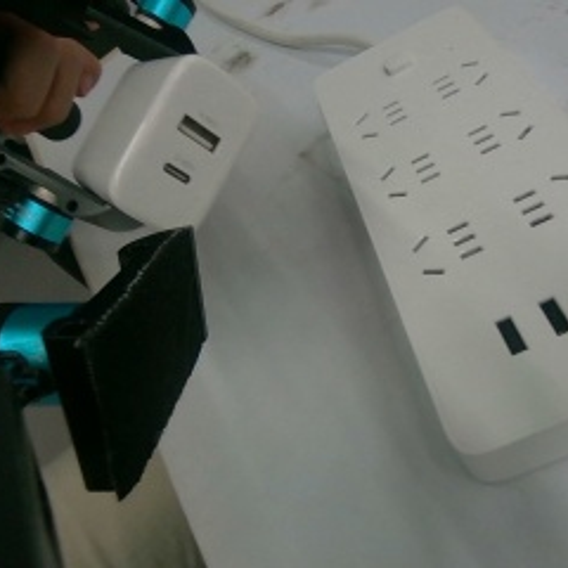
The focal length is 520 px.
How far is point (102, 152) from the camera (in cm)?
14.2
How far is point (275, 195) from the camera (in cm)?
28.0
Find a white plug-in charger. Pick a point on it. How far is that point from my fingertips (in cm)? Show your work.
Where the fingertips would meet: at (395, 313), depth ≈ 11.2 cm
White plug-in charger: at (176, 121), depth ≈ 13.7 cm
Ahead = object depth - fingertip depth = 13.7 - 11.2 = 2.5 cm
Right of the fingertips ≈ -5.6 cm
Down from the fingertips ≈ -5.0 cm
Total distance = √(ahead² + right² + down²) = √(2.5² + (-5.6)² + (-5.0)²) = 7.9 cm
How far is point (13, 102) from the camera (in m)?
0.206
